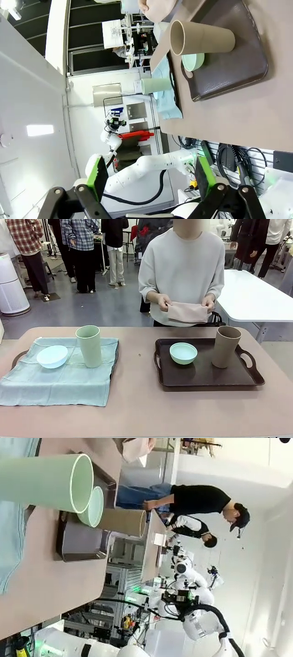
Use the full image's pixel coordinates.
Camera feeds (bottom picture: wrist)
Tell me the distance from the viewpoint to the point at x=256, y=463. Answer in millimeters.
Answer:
4504 mm from the camera.
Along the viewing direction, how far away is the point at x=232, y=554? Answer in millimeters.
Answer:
About 5096 mm.
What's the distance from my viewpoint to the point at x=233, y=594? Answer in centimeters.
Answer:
507.2 cm, roughly.
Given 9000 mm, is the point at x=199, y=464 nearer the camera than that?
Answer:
Yep.
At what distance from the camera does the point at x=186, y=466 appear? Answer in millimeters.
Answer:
That's 4536 mm.
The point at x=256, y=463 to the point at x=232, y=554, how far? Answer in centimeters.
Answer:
Around 159.3 cm.
